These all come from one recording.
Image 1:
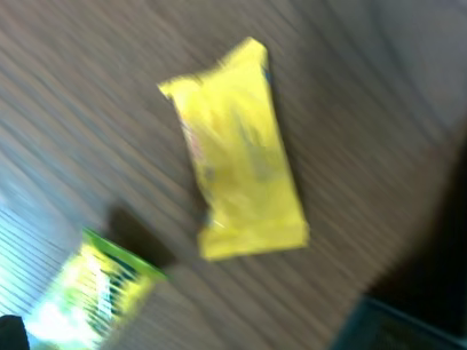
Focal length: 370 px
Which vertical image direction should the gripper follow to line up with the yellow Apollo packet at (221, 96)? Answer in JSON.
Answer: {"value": "up"}
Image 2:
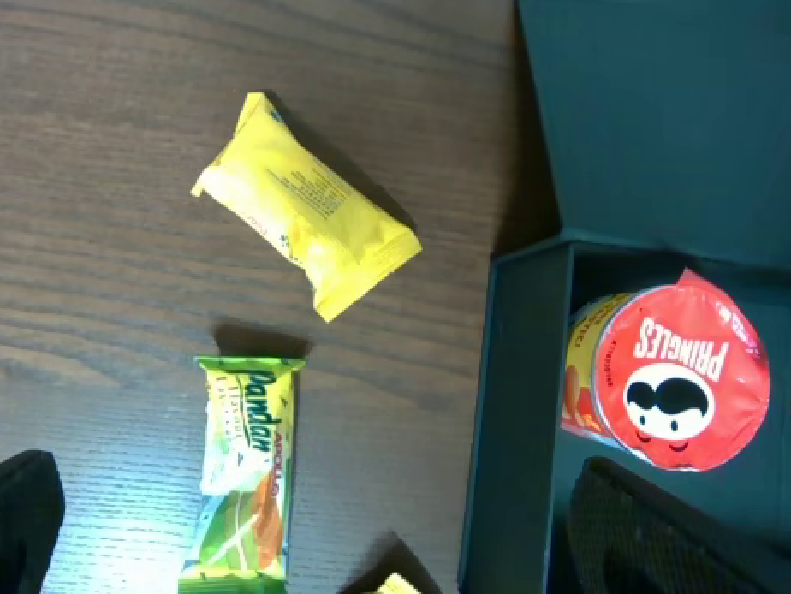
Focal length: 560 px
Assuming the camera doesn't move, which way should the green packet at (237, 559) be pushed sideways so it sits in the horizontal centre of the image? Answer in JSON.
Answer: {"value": "right"}
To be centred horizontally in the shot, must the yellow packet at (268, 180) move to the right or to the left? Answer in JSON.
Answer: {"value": "right"}
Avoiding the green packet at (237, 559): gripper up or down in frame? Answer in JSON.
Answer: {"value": "up"}
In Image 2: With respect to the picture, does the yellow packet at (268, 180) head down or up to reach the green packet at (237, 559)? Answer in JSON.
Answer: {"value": "down"}
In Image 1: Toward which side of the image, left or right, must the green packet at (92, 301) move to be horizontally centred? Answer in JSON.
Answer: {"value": "right"}
